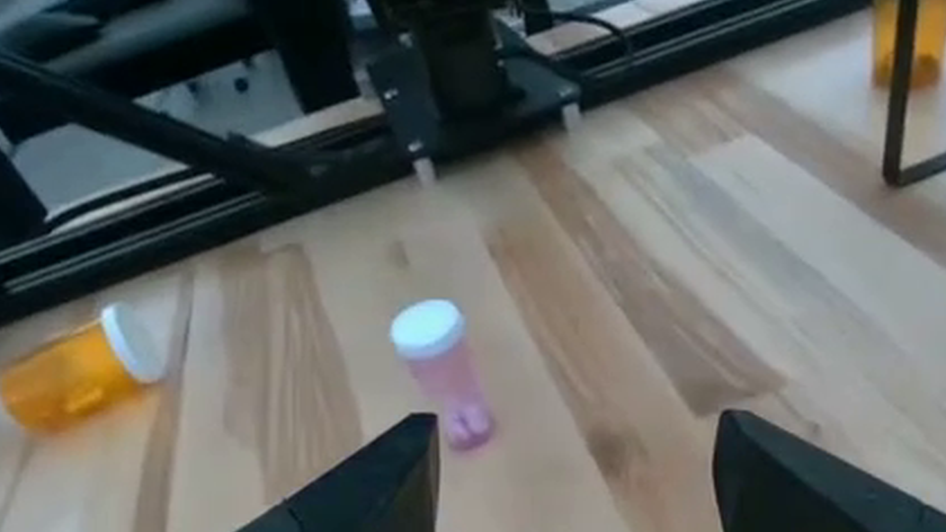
Question: With the orange bottle near 93,364 as the reference, is the pink bottle near 429,325 to its left or right in the image?
Answer: right

Question: Would the fingertips stop short of being level with the orange bottle near 93,364 if the gripper moved 500mm the way it points? (yes/no)
Answer: no

